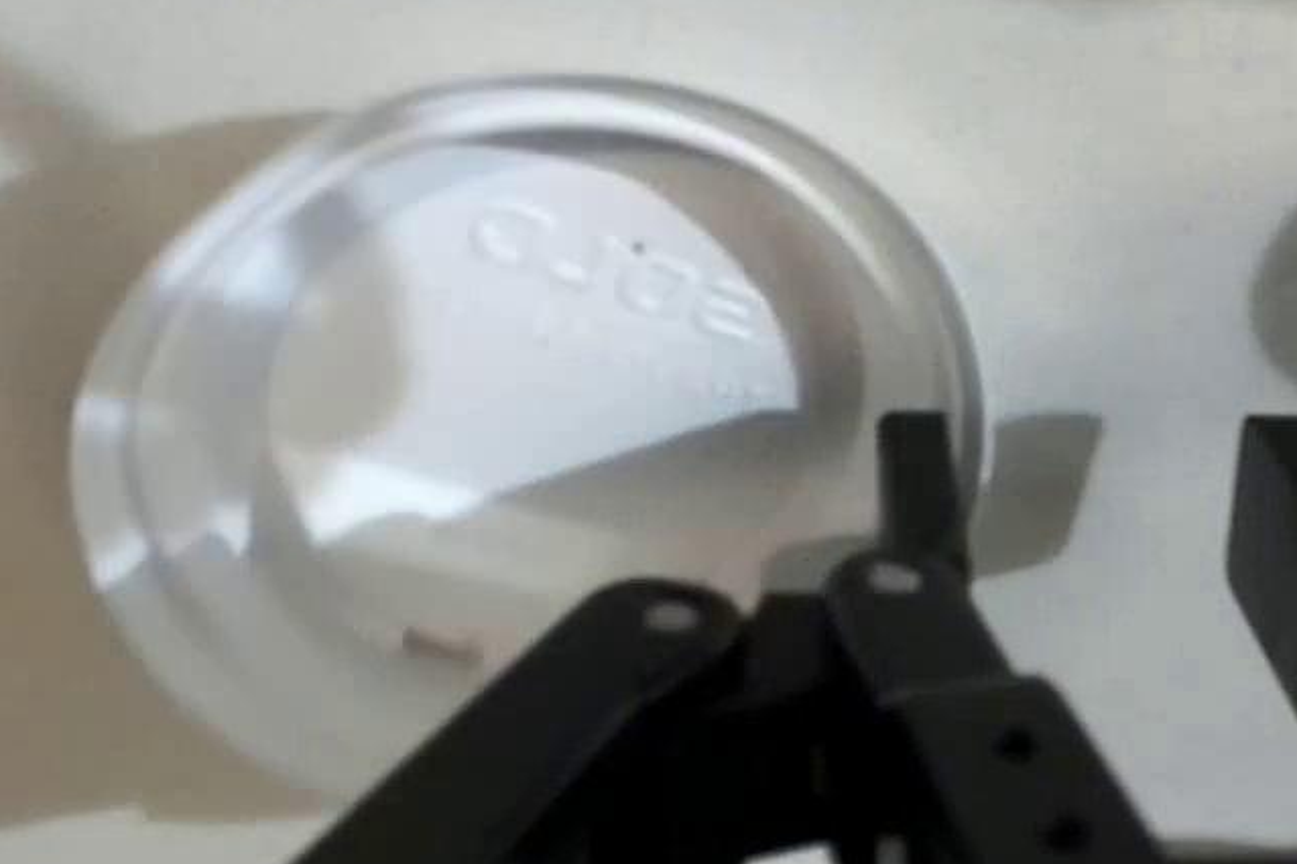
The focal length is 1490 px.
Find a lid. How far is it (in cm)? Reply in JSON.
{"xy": [507, 362], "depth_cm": 17.5}
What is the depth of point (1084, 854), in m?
0.086
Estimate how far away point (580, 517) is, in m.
0.184
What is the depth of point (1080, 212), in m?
0.169
